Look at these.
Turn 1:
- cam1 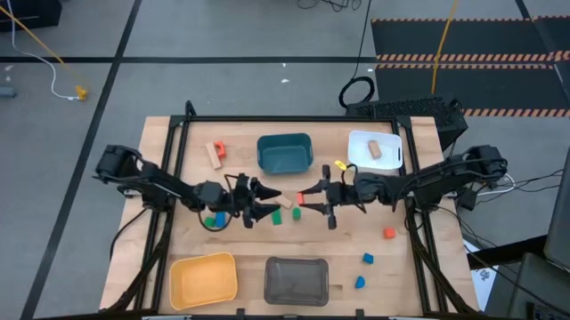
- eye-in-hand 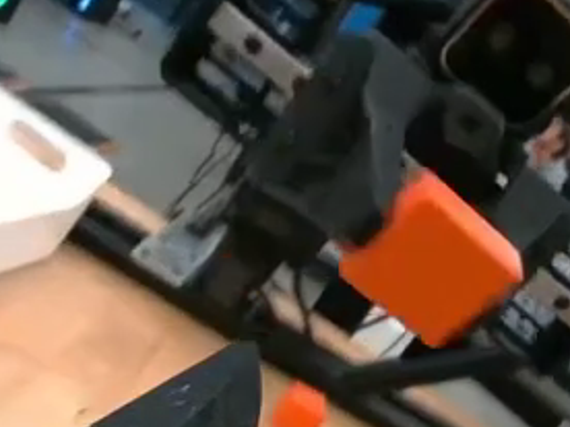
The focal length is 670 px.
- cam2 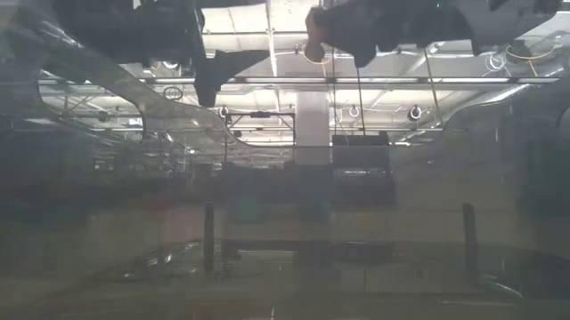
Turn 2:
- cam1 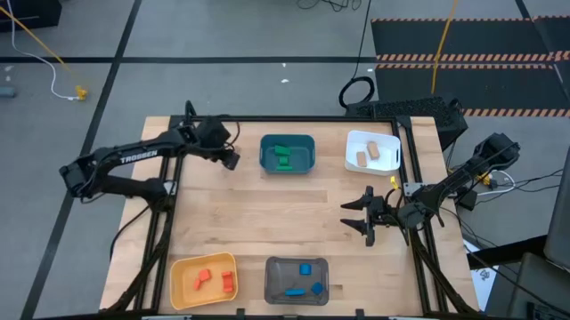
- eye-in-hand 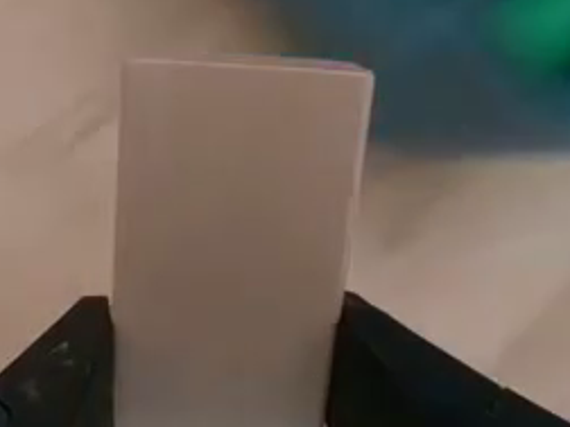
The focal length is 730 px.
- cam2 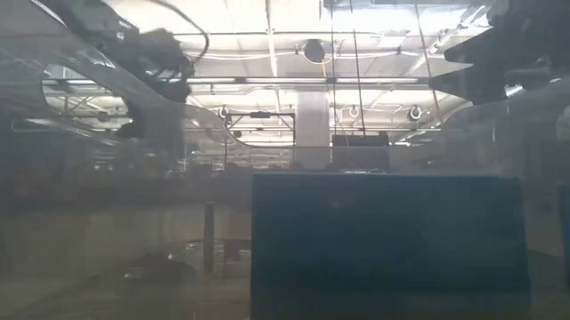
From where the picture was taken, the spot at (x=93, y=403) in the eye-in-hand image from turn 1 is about 16.3 inches away.
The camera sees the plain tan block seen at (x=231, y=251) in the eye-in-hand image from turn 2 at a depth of 3.7 inches.
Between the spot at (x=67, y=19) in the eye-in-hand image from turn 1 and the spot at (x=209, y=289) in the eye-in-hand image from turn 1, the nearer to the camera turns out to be the spot at (x=209, y=289) in the eye-in-hand image from turn 1.
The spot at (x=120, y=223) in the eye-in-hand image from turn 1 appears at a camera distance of 24.6 inches.
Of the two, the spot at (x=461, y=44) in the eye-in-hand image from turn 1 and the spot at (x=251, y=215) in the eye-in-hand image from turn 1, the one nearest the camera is the spot at (x=461, y=44) in the eye-in-hand image from turn 1.
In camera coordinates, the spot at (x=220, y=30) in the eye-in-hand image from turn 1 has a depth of 8.8 inches.
